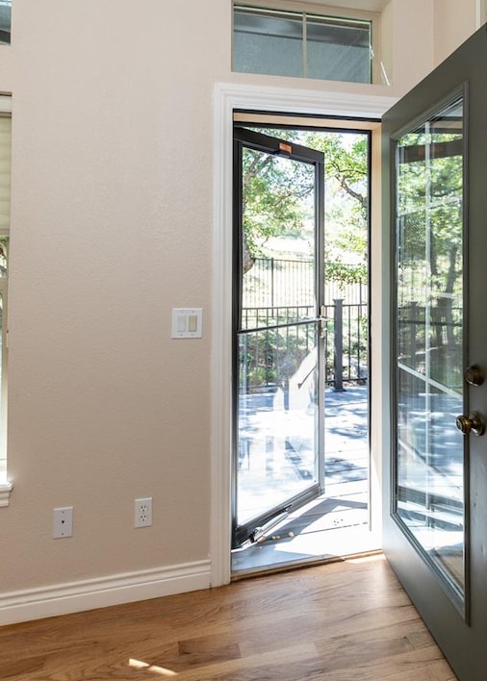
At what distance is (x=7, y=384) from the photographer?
78.5 inches

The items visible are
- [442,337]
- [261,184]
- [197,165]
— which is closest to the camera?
[442,337]

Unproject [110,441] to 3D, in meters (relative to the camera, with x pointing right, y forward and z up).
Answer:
(-0.57, 2.00, -0.43)

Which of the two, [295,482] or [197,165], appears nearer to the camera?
[197,165]

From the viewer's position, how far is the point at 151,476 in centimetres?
205

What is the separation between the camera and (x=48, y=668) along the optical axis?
166cm

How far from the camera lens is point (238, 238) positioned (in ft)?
7.98

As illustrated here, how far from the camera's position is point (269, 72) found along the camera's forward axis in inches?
86.6

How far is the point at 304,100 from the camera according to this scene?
2096 mm

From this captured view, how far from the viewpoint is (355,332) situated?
20.6 ft

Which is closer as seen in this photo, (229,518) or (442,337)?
(442,337)

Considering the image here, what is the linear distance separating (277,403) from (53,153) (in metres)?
1.70

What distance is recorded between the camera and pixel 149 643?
178cm

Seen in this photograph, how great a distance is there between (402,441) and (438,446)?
0.33 metres

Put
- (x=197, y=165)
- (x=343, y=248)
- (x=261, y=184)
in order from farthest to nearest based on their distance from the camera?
(x=343, y=248) → (x=261, y=184) → (x=197, y=165)

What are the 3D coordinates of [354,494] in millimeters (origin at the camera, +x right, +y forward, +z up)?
(740, 3128, -1027)

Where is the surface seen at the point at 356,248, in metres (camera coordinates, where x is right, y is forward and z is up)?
(1.55, 6.40, 1.26)

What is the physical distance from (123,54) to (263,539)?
2417 mm

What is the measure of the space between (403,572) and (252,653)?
29.9 inches

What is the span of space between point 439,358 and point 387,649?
1.09 m

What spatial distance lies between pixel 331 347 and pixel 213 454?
14.0 ft

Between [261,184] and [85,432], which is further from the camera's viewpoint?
[261,184]

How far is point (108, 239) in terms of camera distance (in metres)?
1.96
